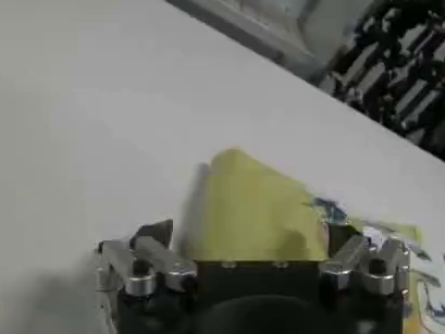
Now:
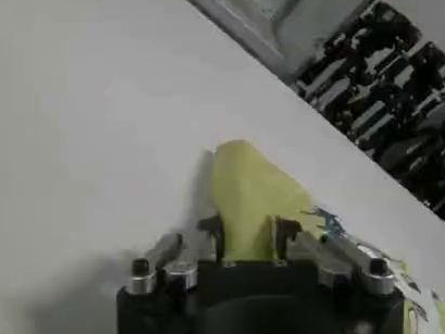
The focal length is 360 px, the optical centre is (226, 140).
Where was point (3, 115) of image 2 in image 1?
[69, 165]
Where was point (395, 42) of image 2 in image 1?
[427, 18]
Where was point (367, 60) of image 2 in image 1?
[400, 40]
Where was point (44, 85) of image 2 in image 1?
[95, 134]
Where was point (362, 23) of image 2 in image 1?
[390, 3]
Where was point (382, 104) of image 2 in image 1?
[424, 83]
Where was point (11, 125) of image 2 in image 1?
[75, 172]
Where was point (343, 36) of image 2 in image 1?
[372, 20]
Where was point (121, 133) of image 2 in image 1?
[161, 162]
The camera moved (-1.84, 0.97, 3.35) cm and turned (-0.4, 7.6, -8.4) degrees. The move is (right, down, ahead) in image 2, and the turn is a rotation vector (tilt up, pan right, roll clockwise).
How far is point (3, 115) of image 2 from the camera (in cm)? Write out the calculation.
Same point in image 1: (69, 165)
Lens distortion: small
With the camera's turn undone = (69, 165) rotated by (0.4, -7.6, 8.4) degrees = (7, 136)
Shift in y = 136 − 115 = 21 px
Pixels from centre = 136 − 140 = -4 px
Depth = (focal length × move down − pixels from centre × move ahead) ÷ shift = (360 × 0.97 − (-4) × 3.35) ÷ 21 = (349.2 − (-13.4)) ÷ 21 = 362.6 ÷ 21 = 17.3 cm
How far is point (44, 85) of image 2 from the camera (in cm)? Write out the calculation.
Same point in image 1: (95, 134)
Lens distortion: small
With the camera's turn undone = (95, 134) rotated by (0.4, -7.6, 8.4) degrees = (41, 107)
Shift in y = 107 − 85 = 22 px
Pixels from centre = 107 − 140 = -33 px
Depth = (focal length × move down − pixels from centre × move ahead) ÷ shift = (360 × 0.97 − (-33) × 3.35) ÷ 22 = (349.2 − (-110.55)) ÷ 22 = 459.75 ÷ 22 = 20.9 cm
